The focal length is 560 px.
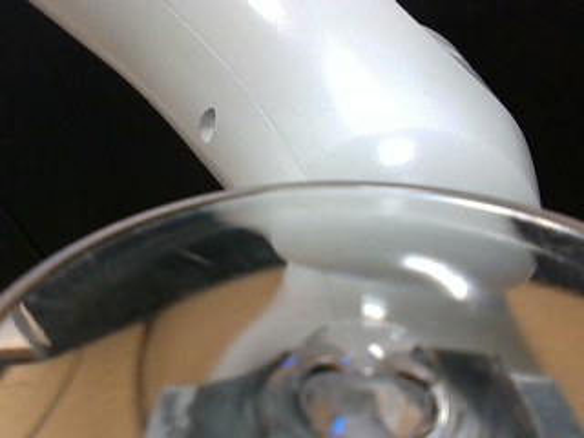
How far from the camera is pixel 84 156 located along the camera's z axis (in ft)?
1.87

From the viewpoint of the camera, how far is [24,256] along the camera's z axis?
63.3cm

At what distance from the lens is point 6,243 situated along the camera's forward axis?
0.63 meters

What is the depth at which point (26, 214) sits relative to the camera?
608 millimetres
